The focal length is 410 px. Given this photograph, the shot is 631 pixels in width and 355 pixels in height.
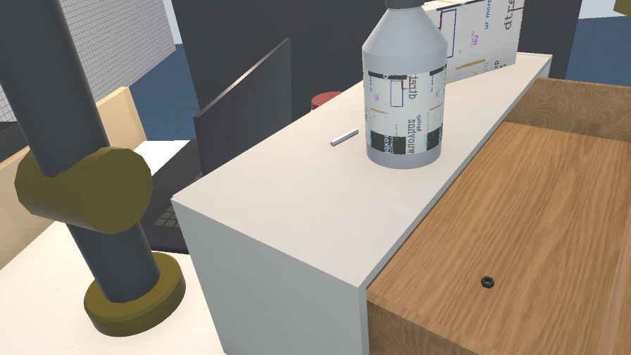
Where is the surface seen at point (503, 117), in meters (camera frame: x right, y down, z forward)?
(0.202, -0.064, 0.444)

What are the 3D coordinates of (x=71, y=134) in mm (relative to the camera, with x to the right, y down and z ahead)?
(-235, -41, 399)

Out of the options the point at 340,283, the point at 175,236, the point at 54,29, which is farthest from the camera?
the point at 175,236

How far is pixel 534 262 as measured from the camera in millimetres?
389

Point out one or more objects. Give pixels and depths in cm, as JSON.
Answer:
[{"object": "bottle", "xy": [404, 87], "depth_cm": 32.5}, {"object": "nut", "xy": [489, 280], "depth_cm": 37.3}]

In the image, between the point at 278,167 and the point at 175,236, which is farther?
the point at 175,236

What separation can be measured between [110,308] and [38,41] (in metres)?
0.311

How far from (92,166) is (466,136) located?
365mm

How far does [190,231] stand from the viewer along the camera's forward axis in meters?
0.368

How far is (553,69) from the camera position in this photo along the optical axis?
1.066 metres

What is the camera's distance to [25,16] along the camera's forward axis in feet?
1.141

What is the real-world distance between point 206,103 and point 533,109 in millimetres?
964

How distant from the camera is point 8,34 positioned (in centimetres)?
34.7

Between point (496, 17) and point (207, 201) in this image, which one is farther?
point (496, 17)

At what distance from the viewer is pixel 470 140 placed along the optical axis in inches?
15.57

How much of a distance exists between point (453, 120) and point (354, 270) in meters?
0.239

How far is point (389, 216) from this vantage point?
310 mm

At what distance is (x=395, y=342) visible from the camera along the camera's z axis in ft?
0.929
